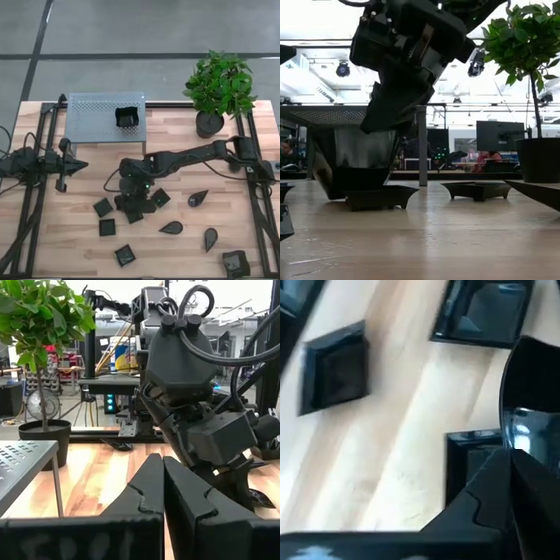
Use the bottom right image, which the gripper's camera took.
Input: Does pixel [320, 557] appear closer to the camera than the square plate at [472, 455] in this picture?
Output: yes
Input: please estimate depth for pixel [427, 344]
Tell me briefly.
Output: Looking through the camera, pixel [427, 344] is about 22.8 cm away.
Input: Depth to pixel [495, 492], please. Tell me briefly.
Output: Pixel [495, 492] has a depth from the camera of 7.2 cm.
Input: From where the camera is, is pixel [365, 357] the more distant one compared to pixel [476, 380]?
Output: yes
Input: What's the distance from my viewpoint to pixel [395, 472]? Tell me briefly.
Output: In camera coordinates, pixel [395, 472] has a depth of 21.7 cm.
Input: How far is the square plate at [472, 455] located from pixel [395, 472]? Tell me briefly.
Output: The square plate at [472, 455] and pixel [395, 472] sit about 5.7 cm from each other.
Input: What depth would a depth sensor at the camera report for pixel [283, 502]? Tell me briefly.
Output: In this image, the depth of pixel [283, 502] is roughly 26.7 cm.
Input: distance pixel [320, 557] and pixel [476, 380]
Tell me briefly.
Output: The distance separating pixel [320, 557] and pixel [476, 380] is roughly 17.3 cm.
